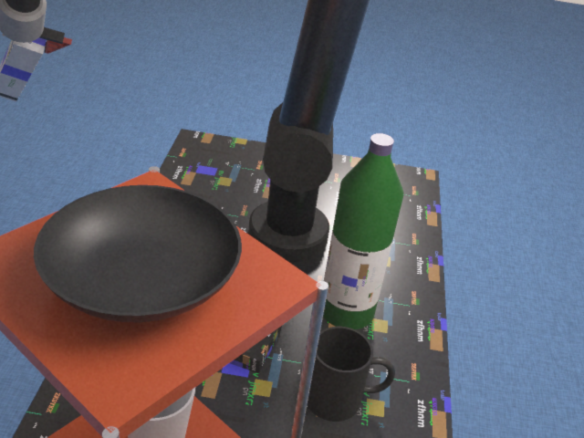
The distance from the camera to the mug @ x=338, y=386 exceeds that to the bowl @ x=138, y=253 by 23.8 centimeters.
Taking depth into account, the bottle @ x=362, y=236 and the bowl @ x=138, y=253 are 38.8 centimeters apart.
Along the viewing axis, point x=27, y=390 lies beyond the bottle @ x=362, y=236 by 87.8 centimeters.
Along the camera's viewing axis, the box @ x=16, y=68 is 105.8 centimeters out.
In camera coordinates, point x=502, y=292 has a depth of 231.1 centimeters.
As for point x=147, y=228 and point x=288, y=125, the farther away is point x=288, y=125.
From the viewpoint of this photo, point x=468, y=322 is 218.1 centimeters away.
